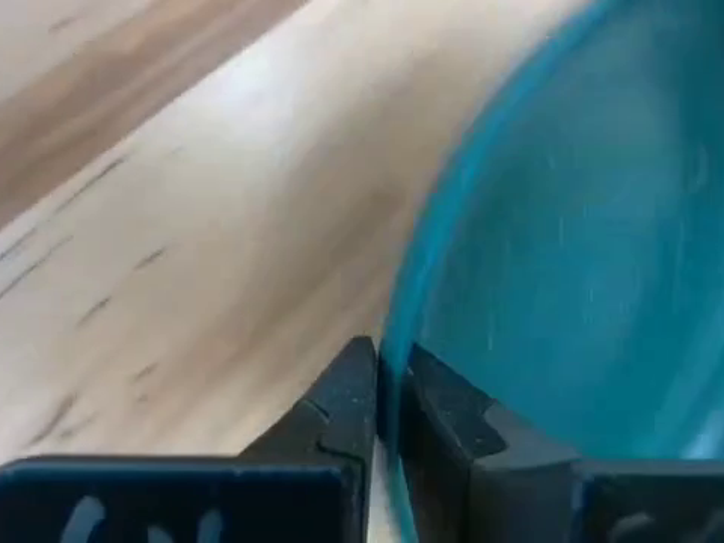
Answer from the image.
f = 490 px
Where along the depth axis is the surface at (x=430, y=346), counting from the camera (cm)?
Close to 11.6 cm.
what depth is the surface at (x=447, y=516) at
[cm]
Maybe 6.8 cm.
Measure the straight-line distance from the surface at (x=447, y=516) to the surface at (x=252, y=432). [cm]
Estimated: 8.1 cm.
In the actual world, the surface at (x=306, y=409) is how far from the surface at (x=201, y=42) (cm)?
Looks like 9.3 cm.
If you measured straight from the surface at (x=545, y=314) to the surface at (x=320, y=196) with a ruler, what would you get (cm)?
Around 7.0 cm.
